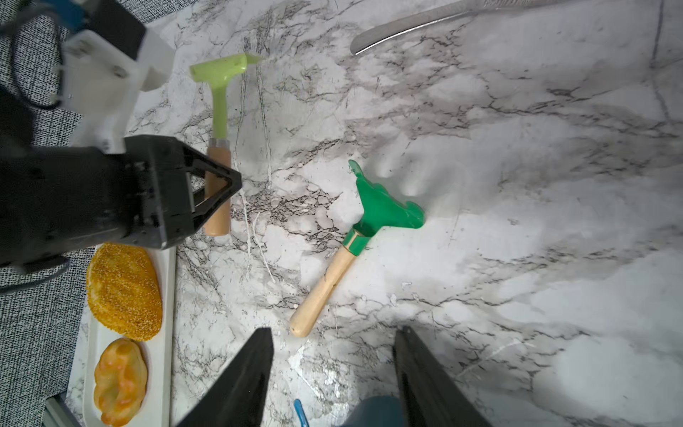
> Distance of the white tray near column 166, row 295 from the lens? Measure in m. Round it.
0.34
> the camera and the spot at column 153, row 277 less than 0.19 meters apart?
No
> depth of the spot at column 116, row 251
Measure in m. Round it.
0.34
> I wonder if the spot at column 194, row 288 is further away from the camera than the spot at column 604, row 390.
Yes
